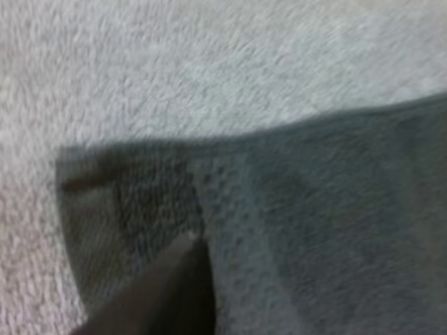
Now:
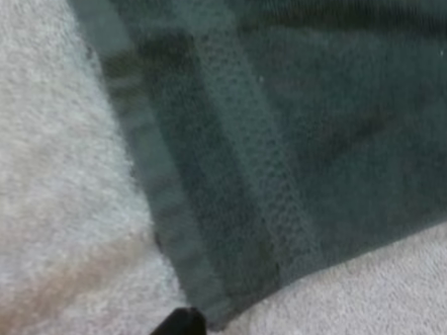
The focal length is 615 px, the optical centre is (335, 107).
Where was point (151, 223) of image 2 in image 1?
out of view
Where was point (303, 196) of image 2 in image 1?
out of view
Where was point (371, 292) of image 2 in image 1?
out of view
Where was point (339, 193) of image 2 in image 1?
out of view
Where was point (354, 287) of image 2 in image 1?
out of view
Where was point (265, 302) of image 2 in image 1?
out of view
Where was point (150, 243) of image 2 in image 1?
out of view
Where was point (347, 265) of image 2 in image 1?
out of view
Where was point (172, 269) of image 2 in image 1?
out of view
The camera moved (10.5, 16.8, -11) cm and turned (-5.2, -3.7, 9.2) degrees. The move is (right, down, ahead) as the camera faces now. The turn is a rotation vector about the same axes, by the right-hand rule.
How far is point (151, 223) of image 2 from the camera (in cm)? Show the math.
In image 1: out of view, so can't triangulate
Depth by eye ≈ 28.1 cm
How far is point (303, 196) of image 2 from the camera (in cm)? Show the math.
In image 1: out of view, so can't triangulate
Depth by eye ≈ 30.8 cm
